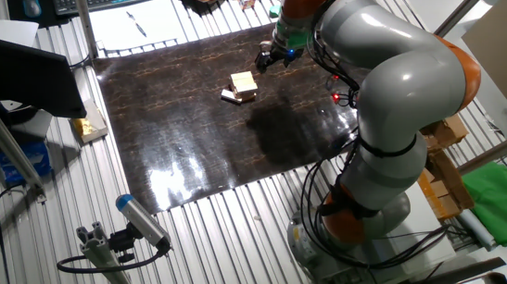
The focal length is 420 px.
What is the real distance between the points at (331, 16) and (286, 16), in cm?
20.9
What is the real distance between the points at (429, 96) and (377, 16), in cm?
21.0
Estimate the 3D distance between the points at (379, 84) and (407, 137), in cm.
11.6
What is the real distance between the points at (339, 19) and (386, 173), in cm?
32.2
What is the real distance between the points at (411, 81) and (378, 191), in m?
0.280
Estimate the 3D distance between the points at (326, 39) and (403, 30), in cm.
15.2
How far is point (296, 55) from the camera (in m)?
1.306
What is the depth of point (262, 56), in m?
1.232
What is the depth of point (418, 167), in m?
0.824
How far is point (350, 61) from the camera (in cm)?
86.1
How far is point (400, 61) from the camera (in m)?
0.728
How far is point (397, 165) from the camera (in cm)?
81.0
